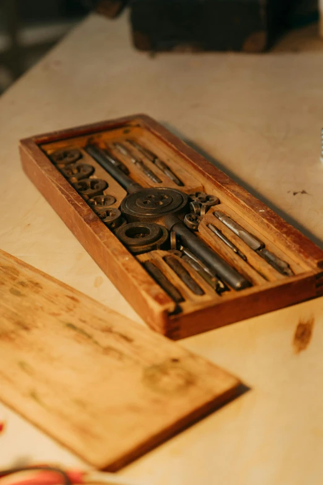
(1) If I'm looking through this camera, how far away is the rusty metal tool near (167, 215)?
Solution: Approx. 778 mm.
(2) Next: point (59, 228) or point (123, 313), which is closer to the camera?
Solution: Point (123, 313).
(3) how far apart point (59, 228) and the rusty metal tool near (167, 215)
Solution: Approx. 112 mm.
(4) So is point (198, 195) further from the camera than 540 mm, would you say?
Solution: Yes.
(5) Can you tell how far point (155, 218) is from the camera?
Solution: Approx. 777 mm.
